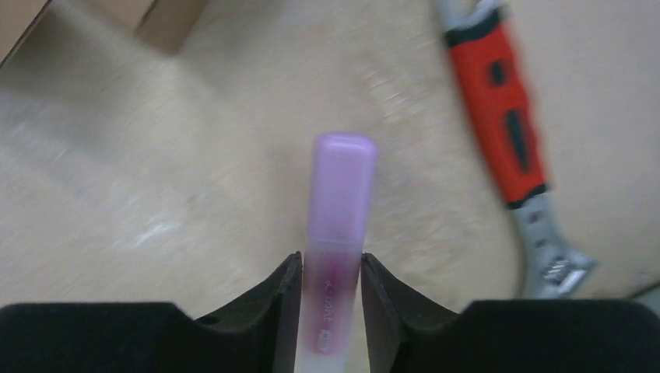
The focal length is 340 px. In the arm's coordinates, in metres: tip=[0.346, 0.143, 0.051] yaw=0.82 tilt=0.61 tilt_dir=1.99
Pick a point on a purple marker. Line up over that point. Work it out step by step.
Purple marker: pixel (345, 151)
Spot straight below the gripper: (332, 250)
Error right in the image: about -0.001 m
Error up in the image: about 0.046 m
Image right, in the arm's axes = (cos(yaw), sin(yaw)) = (cos(0.82), sin(0.82)) = (0.682, 0.731)
Image up, in the arm's axes = (-sin(yaw), cos(yaw)) = (-0.731, 0.682)
Move = error right * image right + error up * image up = -0.001 * (0.682, 0.731) + 0.046 * (-0.731, 0.682) = (-0.034, 0.031) m
Goal = tip + move = (0.346, 0.143) + (-0.034, 0.031) = (0.312, 0.174) m
Distance to move = sqrt((-0.034)^2 + 0.031^2) = 0.046 m
Lined up already (within 0.02 m)? 0.046 >= 0.02, so no
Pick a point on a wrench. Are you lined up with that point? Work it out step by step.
Wrench: pixel (559, 266)
Spot straight below the gripper: (332, 250)
Error right in the image: about 0.163 m
Error up in the image: about -0.042 m
Image right, in the arm's axes = (cos(yaw), sin(yaw)) = (cos(0.82), sin(0.82)) = (0.682, 0.731)
Image up, in the arm's axes = (-sin(yaw), cos(yaw)) = (-0.731, 0.682)
Move = error right * image right + error up * image up = 0.163 * (0.682, 0.731) + (-0.042) * (-0.731, 0.682) = (0.142, 0.091) m
Goal = tip + move = (0.346, 0.143) + (0.142, 0.091) = (0.488, 0.234) m
Distance to move = sqrt(0.142^2 + 0.091^2) = 0.169 m
Lined up (within 0.02 m)? 0.169 >= 0.02, so no
